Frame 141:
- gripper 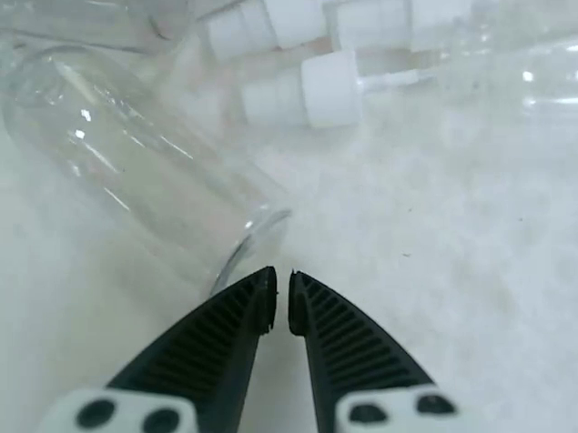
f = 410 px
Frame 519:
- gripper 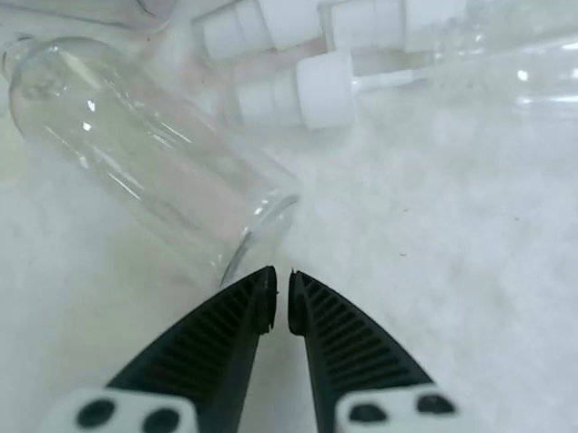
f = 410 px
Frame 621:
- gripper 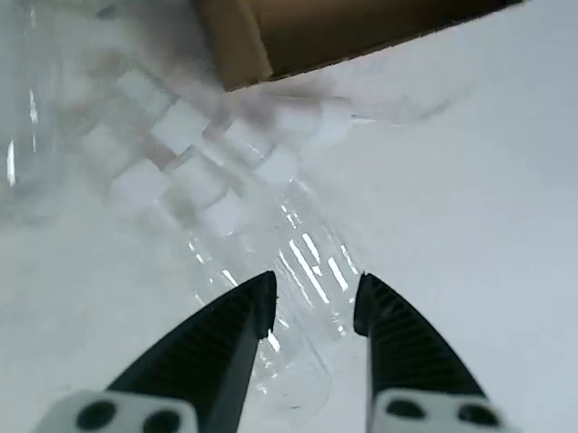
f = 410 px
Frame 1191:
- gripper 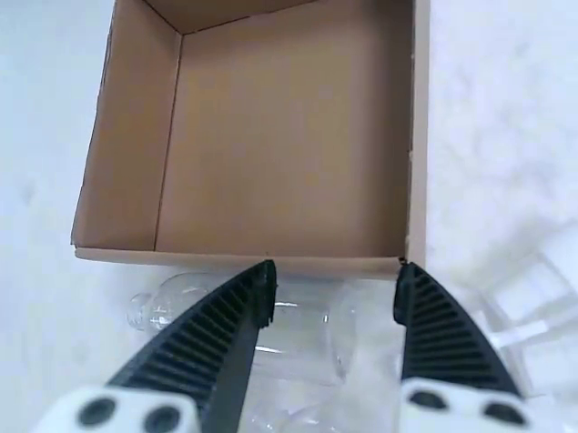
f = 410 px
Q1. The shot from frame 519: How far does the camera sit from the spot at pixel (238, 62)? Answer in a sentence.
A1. In camera coordinates, the spot at pixel (238, 62) has a depth of 15.0 cm.

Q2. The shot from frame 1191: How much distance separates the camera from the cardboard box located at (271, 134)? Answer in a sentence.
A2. The distance between the camera and the cardboard box located at (271, 134) comes out to 22.4 cm.

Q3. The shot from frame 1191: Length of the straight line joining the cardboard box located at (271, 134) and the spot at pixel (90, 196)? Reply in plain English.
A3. Straight-line distance, the cardboard box located at (271, 134) to the spot at pixel (90, 196): 9.7 cm.

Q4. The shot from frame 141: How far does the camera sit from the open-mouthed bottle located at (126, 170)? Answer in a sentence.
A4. Looking through the camera, the open-mouthed bottle located at (126, 170) is about 15.1 cm away.

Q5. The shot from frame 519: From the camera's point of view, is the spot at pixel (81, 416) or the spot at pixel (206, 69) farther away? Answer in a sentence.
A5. Between the spot at pixel (206, 69) and the spot at pixel (81, 416), the one lying at greater depth is the spot at pixel (206, 69).

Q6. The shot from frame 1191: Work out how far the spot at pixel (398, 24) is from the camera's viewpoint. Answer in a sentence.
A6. The estimated depth of the spot at pixel (398, 24) from the camera is 20.5 cm.

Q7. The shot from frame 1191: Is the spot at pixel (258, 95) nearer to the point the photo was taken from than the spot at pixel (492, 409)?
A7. no

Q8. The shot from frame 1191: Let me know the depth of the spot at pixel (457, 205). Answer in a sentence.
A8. The distance from the camera to the spot at pixel (457, 205) is 17.8 cm.

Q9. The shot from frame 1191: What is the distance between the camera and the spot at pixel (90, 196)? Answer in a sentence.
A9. Seen from the camera, the spot at pixel (90, 196) lies at a depth of 20.5 cm.

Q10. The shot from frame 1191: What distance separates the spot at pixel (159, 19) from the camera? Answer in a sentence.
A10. The z-distance from the camera to the spot at pixel (159, 19) is 24.6 cm.

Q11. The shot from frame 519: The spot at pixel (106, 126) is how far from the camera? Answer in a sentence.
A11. The z-distance from the camera to the spot at pixel (106, 126) is 14.4 cm.

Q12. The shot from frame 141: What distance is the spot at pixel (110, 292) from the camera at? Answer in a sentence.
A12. The spot at pixel (110, 292) sits 15.0 cm from the camera.

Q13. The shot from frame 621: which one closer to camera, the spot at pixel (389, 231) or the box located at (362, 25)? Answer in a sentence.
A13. Out of the spot at pixel (389, 231) and the box located at (362, 25), closest to the camera is the box located at (362, 25).

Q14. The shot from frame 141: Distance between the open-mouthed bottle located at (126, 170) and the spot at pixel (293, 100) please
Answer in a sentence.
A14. The open-mouthed bottle located at (126, 170) and the spot at pixel (293, 100) sit about 6.7 cm from each other.

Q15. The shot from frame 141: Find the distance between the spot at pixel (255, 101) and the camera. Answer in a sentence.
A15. Along the camera's viewing axis, the spot at pixel (255, 101) is 13.8 cm out.

